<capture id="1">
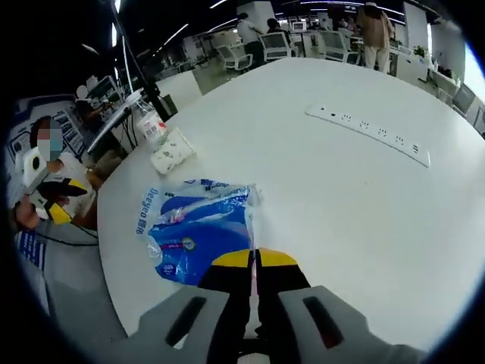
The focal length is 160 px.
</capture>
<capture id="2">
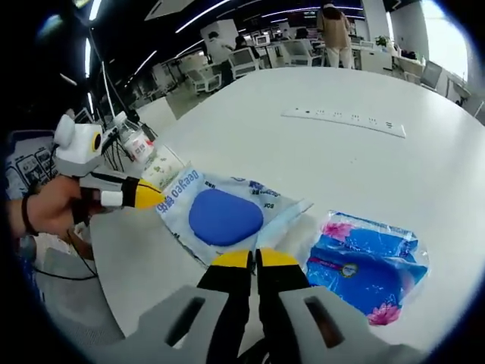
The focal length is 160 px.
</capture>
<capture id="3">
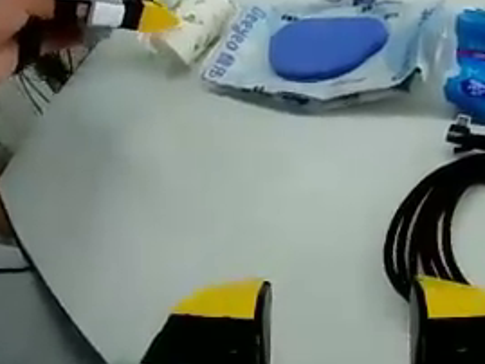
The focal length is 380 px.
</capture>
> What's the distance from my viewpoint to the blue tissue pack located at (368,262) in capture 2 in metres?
roughly 0.099 metres
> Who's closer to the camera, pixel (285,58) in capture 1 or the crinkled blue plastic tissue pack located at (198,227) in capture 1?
the crinkled blue plastic tissue pack located at (198,227) in capture 1
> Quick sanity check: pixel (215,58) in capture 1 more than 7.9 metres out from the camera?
nope
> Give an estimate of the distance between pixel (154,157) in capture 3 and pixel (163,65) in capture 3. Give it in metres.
roughly 0.148 metres
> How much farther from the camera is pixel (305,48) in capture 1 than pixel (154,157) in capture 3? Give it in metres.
2.113 metres
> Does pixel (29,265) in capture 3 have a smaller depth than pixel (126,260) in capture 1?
nope
